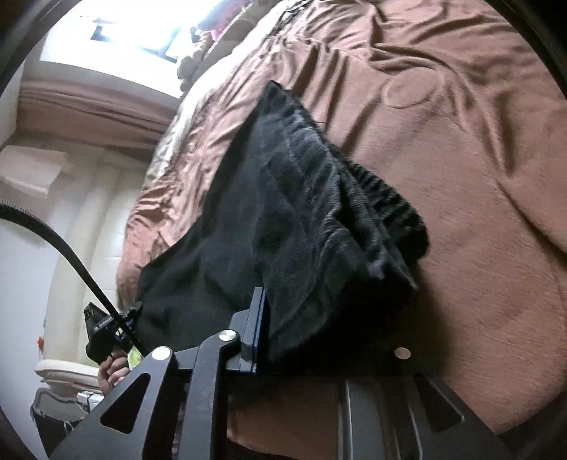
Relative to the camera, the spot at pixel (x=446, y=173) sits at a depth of 11.3 cm.
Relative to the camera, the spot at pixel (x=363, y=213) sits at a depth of 8.8 cm.
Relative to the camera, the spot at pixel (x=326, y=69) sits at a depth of 24.9 cm.
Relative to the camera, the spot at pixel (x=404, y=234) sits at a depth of 9.7 cm.
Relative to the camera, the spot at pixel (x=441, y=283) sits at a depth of 10.4 cm.
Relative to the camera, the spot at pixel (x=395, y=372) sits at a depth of 6.3 cm.
